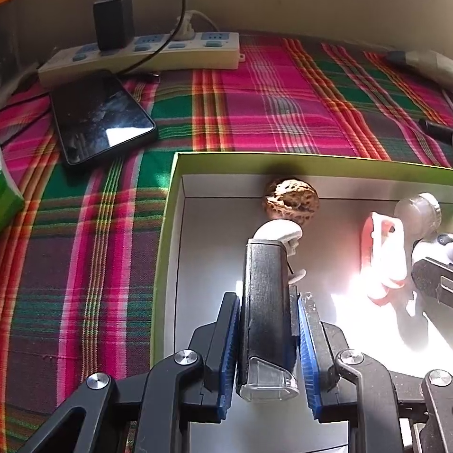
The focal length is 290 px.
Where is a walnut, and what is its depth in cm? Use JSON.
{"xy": [289, 198], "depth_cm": 14.7}
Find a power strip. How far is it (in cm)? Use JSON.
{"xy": [210, 51], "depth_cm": 27.1}
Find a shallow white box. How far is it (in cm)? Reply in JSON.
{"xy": [213, 211], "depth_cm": 16.7}
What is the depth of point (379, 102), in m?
0.294
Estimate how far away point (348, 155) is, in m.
0.219
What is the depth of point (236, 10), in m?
0.359
